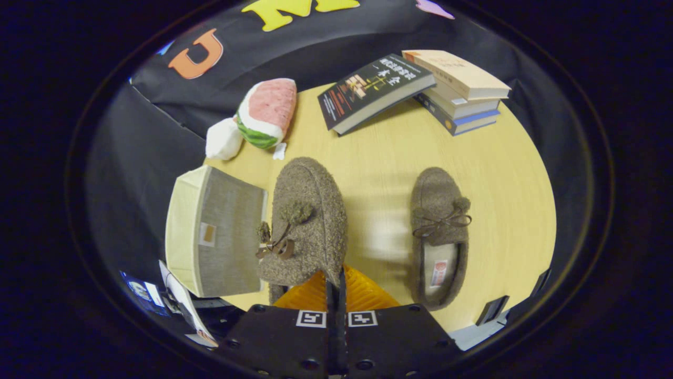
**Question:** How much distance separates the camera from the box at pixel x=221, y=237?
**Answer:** 0.228 m.

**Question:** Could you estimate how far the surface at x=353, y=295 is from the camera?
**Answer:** That's 0.089 m.

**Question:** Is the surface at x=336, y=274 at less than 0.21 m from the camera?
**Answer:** Yes.

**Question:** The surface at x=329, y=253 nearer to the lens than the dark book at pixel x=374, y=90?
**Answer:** Yes.

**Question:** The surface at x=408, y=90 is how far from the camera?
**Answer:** The depth is 0.248 m.

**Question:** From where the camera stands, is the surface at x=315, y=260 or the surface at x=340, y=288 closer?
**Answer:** Should be the surface at x=340, y=288.

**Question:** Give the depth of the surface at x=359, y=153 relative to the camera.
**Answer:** Approximately 0.329 m.

